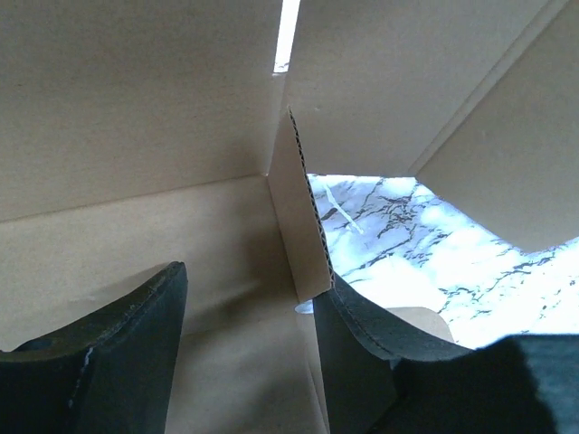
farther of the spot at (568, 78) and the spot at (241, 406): spot at (241, 406)
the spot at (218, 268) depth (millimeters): 149
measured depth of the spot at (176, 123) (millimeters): 117
